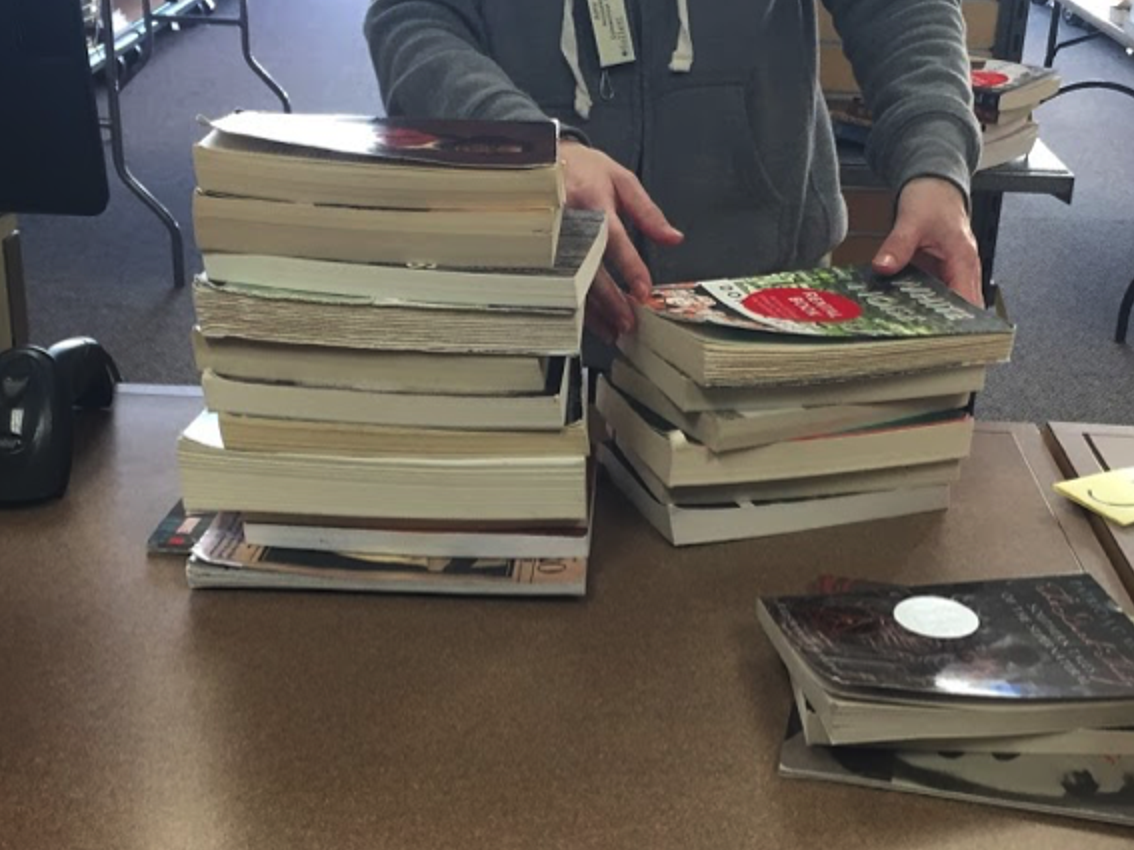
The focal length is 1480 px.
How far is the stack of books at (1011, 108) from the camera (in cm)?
263.5
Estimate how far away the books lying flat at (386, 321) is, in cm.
84.6
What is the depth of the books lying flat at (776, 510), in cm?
99.8
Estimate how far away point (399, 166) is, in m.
0.84
